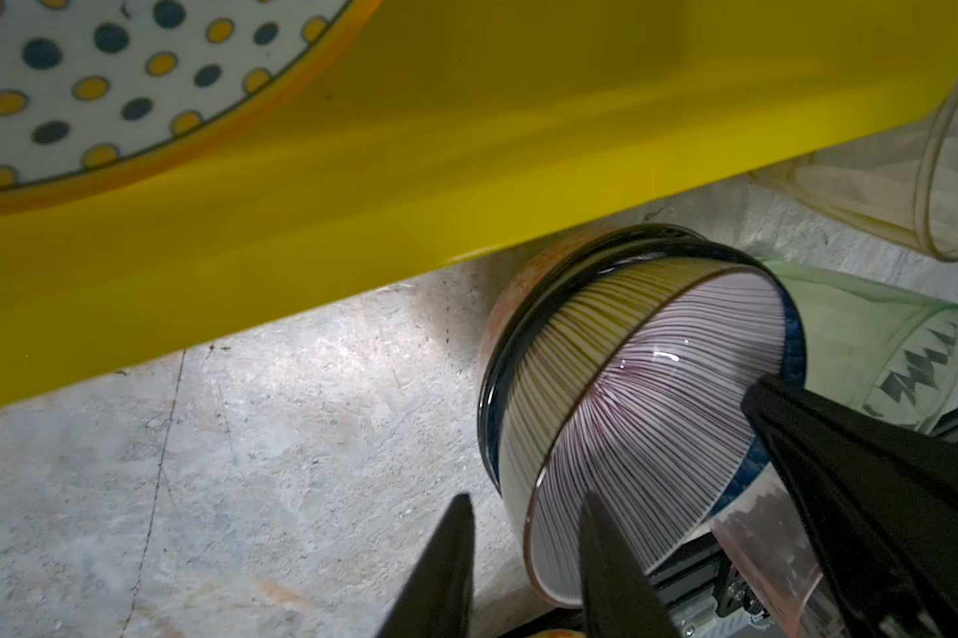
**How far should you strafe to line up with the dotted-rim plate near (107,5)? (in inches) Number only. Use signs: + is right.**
-3.4

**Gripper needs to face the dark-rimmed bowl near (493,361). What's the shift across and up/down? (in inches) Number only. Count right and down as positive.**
(-0.3, 0.0)

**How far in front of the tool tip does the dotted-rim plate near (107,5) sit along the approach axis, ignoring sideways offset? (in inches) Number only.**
1.8

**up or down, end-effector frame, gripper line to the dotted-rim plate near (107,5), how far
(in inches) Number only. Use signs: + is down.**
-3.6

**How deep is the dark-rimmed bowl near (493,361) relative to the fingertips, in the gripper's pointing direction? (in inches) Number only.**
1.9

